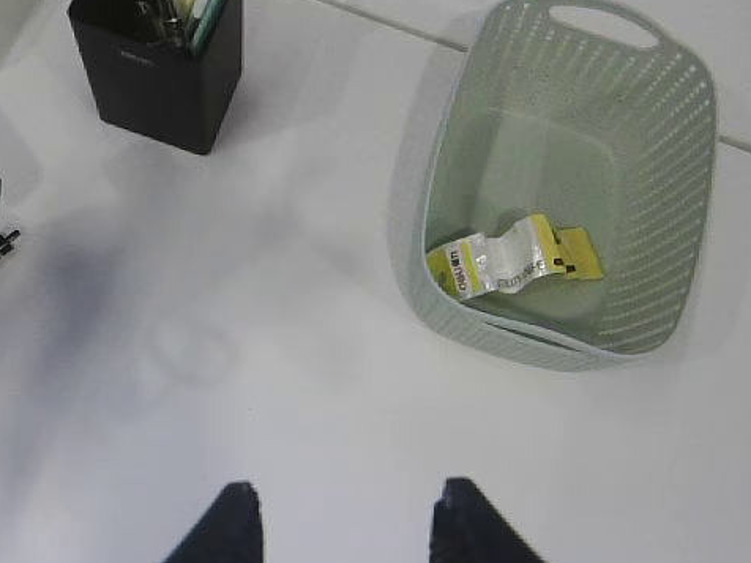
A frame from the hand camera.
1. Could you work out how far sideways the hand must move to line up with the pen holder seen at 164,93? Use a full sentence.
In the left-right direction, the pen holder seen at 164,93 is displaced from the claw by 9.6 centimetres left.
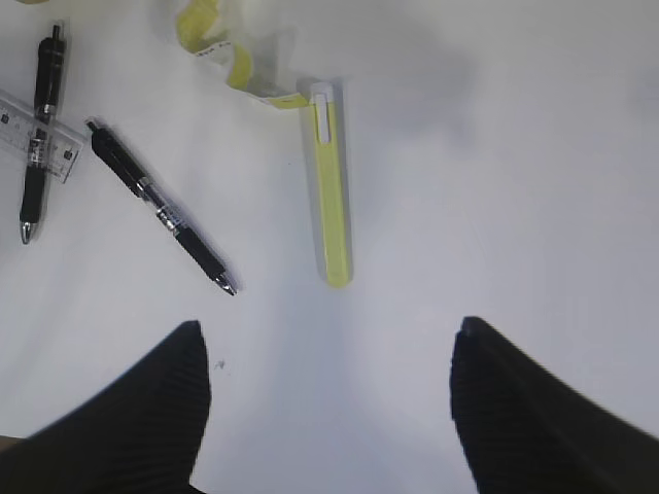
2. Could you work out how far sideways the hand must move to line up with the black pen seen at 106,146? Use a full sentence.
In the left-right direction, the black pen seen at 106,146 is displaced from the claw by 13.9 centimetres left.
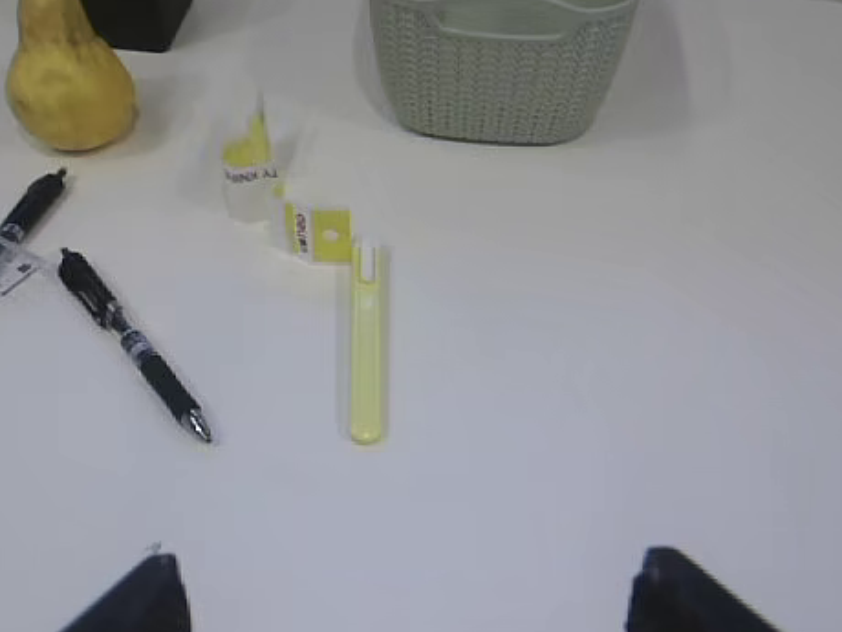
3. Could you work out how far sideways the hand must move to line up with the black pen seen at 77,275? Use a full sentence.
In the left-right direction, the black pen seen at 77,275 is displaced from the claw by 15.6 centimetres left.
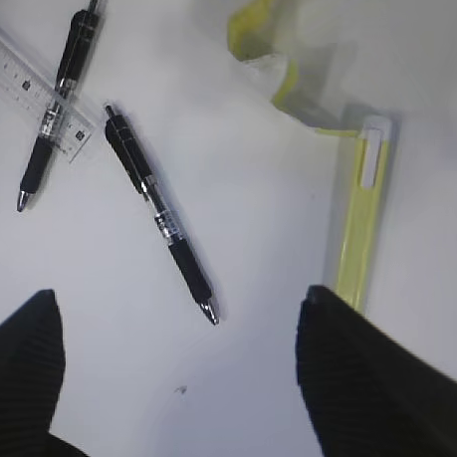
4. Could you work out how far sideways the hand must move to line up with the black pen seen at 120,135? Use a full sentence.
In the left-right direction, the black pen seen at 120,135 is displaced from the claw by 3.0 centimetres left.
